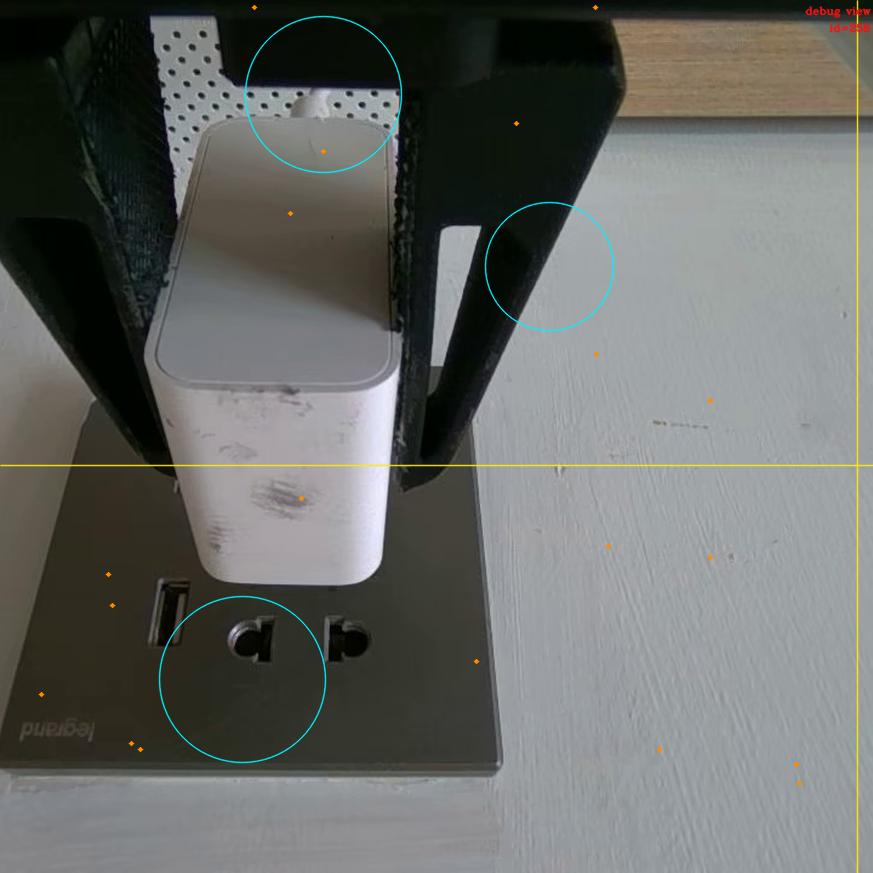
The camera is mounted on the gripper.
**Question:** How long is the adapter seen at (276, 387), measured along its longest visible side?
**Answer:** It comes to about 2.8 inches.

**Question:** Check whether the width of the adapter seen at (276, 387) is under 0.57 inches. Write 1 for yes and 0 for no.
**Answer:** 0

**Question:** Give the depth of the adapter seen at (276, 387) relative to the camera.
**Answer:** Close to 3.5 inches.

